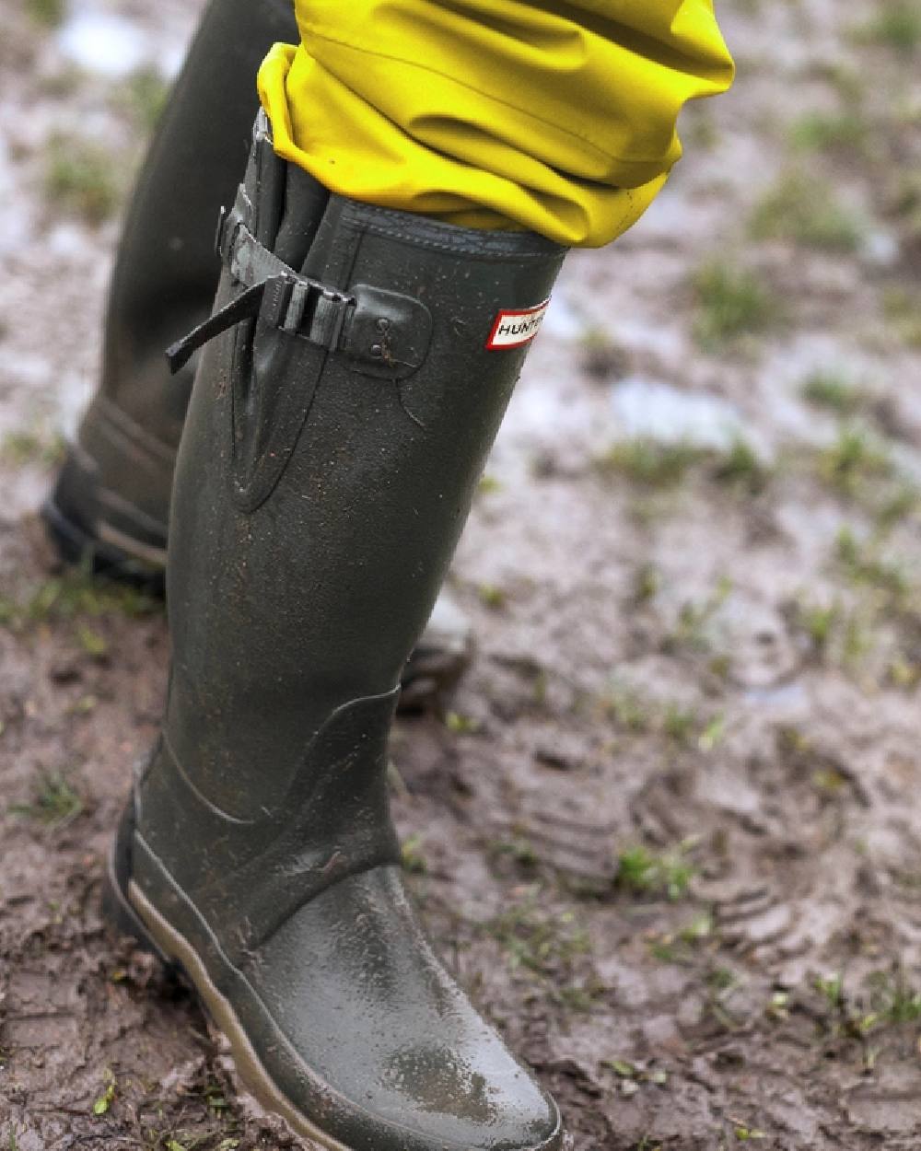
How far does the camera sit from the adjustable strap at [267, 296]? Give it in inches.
I'd estimate 36.9 in.
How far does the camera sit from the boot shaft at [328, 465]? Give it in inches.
I'd estimate 37.6 in.
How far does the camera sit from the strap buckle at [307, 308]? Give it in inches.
I'd estimate 36.7 in.
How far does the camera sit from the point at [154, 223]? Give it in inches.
I'd estimate 48.5 in.
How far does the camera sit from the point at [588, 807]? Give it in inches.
I'd estimate 52.5 in.
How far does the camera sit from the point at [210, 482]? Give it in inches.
I'd estimate 39.3 in.
